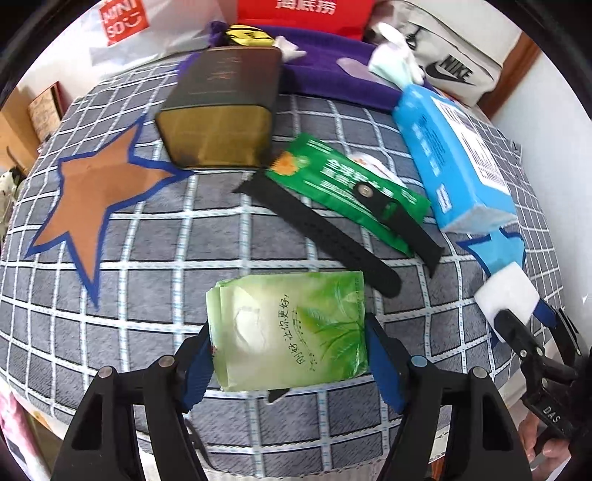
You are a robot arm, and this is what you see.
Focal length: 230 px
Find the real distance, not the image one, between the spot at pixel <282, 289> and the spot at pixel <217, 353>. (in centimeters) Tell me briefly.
distance from the spot at pixel <282, 289> to the spot at pixel <217, 353> is roughly 4.1 cm

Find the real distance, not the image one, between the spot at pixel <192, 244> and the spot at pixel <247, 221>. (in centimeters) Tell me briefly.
distance from the spot at pixel <192, 244> to the spot at pixel <247, 221> is roughly 3.9 cm

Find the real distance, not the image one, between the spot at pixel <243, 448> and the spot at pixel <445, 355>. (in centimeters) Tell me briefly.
distance from the spot at pixel <243, 448> to the spot at pixel <445, 355> is roughly 16.0 cm

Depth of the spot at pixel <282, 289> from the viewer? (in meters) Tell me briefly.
From the viewpoint of this photo, the spot at pixel <282, 289> is 0.103 m away.

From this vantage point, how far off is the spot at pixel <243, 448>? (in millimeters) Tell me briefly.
In this image, the depth of the spot at pixel <243, 448> is roughly 99 mm.

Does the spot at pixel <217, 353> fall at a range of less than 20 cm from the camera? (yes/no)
Yes.

